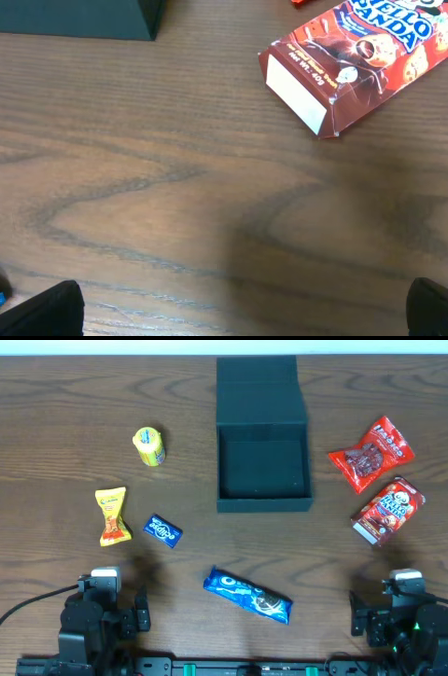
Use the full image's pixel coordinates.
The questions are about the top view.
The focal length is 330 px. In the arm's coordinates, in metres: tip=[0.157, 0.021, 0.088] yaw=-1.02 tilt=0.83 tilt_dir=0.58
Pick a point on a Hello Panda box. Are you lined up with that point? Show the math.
Hello Panda box: pixel (376, 52)
Spot straight below the gripper: (245, 316)
Gap right in the picture ≈ 0.080 m
Gap up in the picture ≈ 0.147 m
Picture right, in the arm's axes = (cos(yaw), sin(yaw)) = (cos(-1.02), sin(-1.02)) = (0.523, -0.852)
Picture up, in the arm's axes = (-sin(yaw), cos(yaw)) = (0.852, 0.523)
Move = gap right × picture right + gap up × picture up = 0.080 × (0.523, -0.852) + 0.147 × (0.852, 0.523) = (0.167, 0.009) m
Goal = tip + move = (0.157, 0.021) + (0.167, 0.009) = (0.324, 0.030) m
Length of the move = √(0.167² + 0.009²) = 0.167 m
Lined up (within 0.02 m)? 0.167 ≥ 0.02, so no
